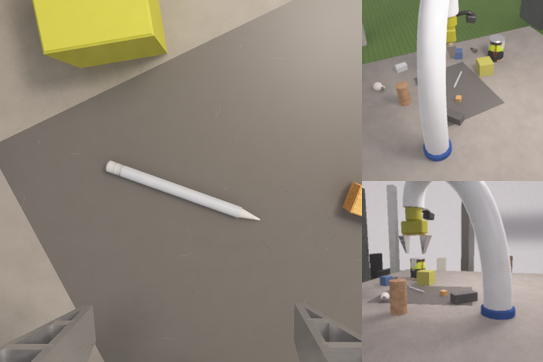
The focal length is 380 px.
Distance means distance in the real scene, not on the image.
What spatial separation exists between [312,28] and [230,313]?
8.36 inches

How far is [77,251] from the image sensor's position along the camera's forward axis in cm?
29.3

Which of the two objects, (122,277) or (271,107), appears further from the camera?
(122,277)

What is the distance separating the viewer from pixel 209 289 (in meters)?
0.289

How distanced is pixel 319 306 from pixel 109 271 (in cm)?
16.0

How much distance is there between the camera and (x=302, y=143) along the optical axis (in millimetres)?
265

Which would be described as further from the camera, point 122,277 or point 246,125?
point 122,277

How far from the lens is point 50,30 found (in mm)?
208

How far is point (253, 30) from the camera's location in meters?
0.256

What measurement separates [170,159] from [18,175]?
0.368 ft

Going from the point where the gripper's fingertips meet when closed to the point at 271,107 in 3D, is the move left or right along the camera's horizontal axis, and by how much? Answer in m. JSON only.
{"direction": "right", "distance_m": 0.058}

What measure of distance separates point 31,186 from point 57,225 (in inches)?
1.33

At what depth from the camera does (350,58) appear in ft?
0.830

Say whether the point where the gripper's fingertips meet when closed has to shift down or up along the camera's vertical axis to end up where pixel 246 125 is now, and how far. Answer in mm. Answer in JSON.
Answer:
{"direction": "up", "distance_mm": 89}

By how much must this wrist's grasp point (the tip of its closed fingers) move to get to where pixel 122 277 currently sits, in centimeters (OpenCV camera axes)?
(-4.8, 2.2, 15.6)

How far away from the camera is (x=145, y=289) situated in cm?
29.3

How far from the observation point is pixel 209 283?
0.944 feet

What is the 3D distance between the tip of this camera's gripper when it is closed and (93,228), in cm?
16.8

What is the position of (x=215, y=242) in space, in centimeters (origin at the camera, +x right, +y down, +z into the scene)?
(2.5, 4.5, 28.2)

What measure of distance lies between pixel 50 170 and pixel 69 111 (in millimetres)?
46

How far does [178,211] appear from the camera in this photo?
0.921 ft

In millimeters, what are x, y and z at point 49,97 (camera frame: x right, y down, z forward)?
(-92, -59, 276)

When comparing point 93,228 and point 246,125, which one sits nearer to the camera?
point 246,125

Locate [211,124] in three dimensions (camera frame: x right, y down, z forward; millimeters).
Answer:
(22, -39, 268)

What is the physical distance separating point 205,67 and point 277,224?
0.123 metres
